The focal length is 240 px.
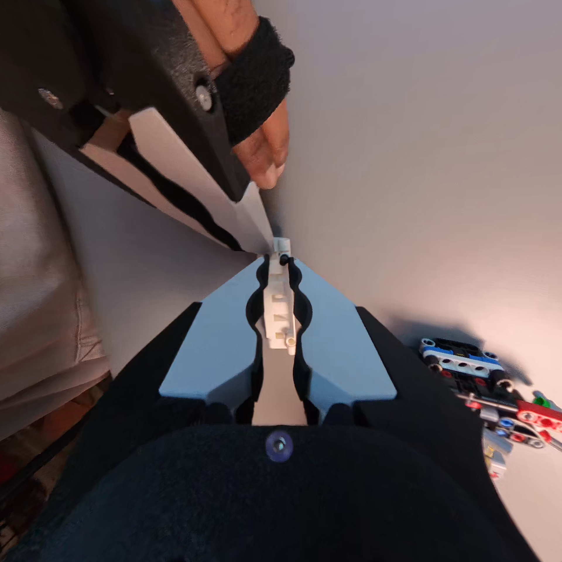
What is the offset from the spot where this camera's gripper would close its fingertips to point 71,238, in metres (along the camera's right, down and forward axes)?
(-0.207, -0.028, 0.080)

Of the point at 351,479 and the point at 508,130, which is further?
the point at 508,130

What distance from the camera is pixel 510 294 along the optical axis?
0.131 m

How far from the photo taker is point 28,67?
0.213 feet

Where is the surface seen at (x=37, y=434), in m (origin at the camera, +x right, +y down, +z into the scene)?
(-1.863, 1.176, 1.802)

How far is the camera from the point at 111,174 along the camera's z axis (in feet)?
0.372

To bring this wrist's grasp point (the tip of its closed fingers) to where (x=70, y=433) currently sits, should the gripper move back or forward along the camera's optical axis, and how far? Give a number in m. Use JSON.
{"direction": "forward", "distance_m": 0.418}

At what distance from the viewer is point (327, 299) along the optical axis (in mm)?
98

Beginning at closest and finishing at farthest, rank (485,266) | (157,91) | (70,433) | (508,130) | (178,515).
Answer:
(178,515) < (157,91) < (508,130) < (485,266) < (70,433)

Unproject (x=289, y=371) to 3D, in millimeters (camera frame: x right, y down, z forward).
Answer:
(7, 78, 203)

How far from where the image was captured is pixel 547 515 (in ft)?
0.554

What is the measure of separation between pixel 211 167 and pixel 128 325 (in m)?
0.238

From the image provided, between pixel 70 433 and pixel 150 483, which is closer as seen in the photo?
pixel 150 483

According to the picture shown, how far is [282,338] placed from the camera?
0.186m

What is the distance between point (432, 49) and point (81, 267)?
1.049 ft

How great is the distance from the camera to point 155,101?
66 millimetres

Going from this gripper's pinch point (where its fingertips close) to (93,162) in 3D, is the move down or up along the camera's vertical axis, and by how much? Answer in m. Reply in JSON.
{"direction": "up", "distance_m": 0.040}

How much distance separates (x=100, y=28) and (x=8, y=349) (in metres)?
0.260

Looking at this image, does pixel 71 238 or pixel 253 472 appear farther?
pixel 71 238

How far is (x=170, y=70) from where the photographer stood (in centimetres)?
5.7

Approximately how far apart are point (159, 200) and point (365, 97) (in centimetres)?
11.8

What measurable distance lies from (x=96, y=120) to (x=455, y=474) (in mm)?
157

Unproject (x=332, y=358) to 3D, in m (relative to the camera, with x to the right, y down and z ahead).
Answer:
(0.016, 0.024, 0.073)

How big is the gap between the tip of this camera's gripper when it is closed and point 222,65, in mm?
95

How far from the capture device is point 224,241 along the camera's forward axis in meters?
0.143

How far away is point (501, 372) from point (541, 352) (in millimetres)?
35

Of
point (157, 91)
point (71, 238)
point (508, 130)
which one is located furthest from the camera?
point (71, 238)
